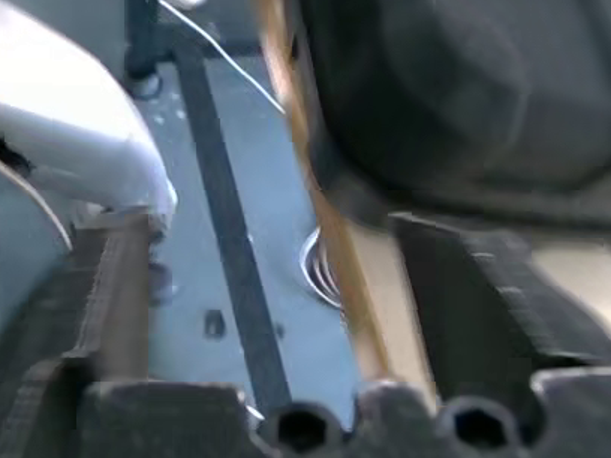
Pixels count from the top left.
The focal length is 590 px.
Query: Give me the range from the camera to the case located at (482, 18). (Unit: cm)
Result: It's about 16 centimetres away.
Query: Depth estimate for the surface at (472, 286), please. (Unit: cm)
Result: About 9 centimetres from the camera.
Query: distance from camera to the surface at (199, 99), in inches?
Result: It's about 45 inches away.
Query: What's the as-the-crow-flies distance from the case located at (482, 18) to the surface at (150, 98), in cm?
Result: roughly 103 centimetres
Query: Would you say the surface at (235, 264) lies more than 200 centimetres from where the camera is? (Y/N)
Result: N
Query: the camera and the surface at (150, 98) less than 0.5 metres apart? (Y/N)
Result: N
